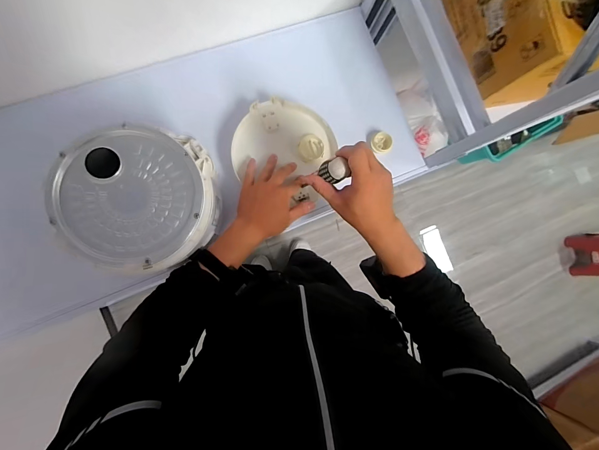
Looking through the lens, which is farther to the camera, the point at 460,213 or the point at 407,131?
the point at 460,213

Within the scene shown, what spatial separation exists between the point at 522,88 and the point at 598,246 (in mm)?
1920

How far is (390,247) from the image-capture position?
0.413 m

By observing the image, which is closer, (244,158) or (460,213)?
(244,158)

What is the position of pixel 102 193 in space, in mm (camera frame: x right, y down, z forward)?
(-260, -42, 387)

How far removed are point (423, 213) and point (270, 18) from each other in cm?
173.5

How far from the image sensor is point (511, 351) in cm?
195.6

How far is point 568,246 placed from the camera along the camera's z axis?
2.040 metres

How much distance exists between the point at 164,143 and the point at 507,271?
222.8 centimetres

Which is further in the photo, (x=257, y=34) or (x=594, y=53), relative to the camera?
(x=257, y=34)

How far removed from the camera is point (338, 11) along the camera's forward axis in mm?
678

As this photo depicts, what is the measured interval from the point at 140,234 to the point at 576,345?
2661 millimetres

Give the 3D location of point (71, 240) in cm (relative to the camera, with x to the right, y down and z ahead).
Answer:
(-29.2, 1.9, 37.4)

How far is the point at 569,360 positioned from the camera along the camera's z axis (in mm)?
1933

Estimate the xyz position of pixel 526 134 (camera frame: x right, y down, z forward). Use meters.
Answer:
(1.137, -0.454, 1.467)

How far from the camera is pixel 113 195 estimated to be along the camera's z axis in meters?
0.389

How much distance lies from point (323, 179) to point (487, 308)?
2042mm

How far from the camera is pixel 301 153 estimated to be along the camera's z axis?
59.4 centimetres

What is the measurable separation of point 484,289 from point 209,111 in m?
2.044

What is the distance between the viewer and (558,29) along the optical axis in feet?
1.686

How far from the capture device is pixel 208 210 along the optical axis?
41.4cm

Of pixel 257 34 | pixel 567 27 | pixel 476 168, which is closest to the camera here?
pixel 567 27

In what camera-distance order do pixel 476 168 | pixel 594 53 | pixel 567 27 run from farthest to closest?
pixel 476 168 > pixel 567 27 > pixel 594 53
